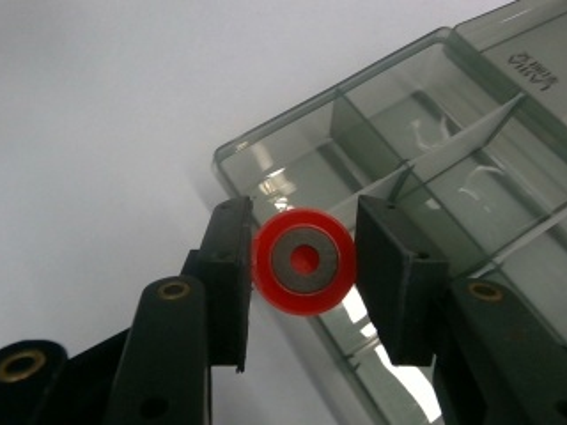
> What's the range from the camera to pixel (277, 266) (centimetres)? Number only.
8.8
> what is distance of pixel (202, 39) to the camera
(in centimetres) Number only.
24.0
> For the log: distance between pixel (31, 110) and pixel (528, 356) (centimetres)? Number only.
26.3
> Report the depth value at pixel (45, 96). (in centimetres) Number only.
22.6
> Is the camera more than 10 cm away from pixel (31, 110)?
Yep
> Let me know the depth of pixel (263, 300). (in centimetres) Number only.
17.6
